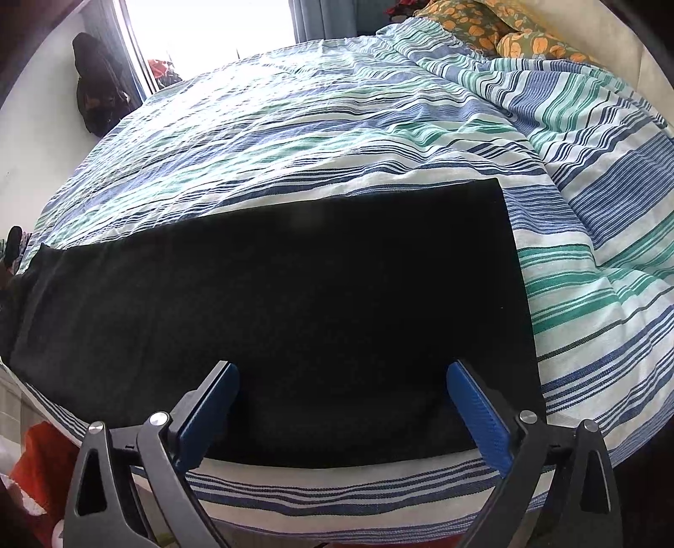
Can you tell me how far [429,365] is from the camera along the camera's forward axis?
0.10m

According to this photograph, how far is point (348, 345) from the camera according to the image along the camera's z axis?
0.368 feet

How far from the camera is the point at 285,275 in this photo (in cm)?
13.1

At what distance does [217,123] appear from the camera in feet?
1.16

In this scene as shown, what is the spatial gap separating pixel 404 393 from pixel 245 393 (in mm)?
71

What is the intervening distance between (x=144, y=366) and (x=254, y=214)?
0.391 feet

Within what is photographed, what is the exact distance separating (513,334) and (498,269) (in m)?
0.03

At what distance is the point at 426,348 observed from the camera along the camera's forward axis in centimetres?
10.5

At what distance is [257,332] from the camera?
0.395 feet

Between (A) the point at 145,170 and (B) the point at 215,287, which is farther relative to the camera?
(A) the point at 145,170

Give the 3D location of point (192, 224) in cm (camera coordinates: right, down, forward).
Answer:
(-10.4, -4.5, 15.9)

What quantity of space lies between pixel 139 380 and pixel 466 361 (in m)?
0.18

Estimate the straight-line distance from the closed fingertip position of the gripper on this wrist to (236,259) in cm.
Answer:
8.1

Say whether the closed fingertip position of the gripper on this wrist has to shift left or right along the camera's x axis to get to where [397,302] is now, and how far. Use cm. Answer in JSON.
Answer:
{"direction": "right", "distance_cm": 2.5}

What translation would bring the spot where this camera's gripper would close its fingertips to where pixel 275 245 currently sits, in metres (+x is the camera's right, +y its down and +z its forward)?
(-0.037, -0.060, 0.011)

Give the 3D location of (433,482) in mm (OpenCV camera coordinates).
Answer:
(40, 82, 81)

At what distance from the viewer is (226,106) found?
42.4cm

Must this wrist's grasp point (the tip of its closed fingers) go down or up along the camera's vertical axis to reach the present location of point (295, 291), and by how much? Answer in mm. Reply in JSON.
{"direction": "up", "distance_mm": 35}

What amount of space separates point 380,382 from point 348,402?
0.053 feet

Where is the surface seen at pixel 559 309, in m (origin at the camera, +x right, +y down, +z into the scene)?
(0.111, 0.011, 0.095)

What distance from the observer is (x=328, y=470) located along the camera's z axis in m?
0.09

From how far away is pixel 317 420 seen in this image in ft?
0.33

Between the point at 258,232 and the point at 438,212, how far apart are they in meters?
0.10

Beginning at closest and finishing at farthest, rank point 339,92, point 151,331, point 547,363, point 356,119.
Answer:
1. point 547,363
2. point 151,331
3. point 356,119
4. point 339,92

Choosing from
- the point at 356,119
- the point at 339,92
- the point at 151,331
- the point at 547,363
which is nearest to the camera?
the point at 547,363

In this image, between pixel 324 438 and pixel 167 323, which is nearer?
pixel 324 438
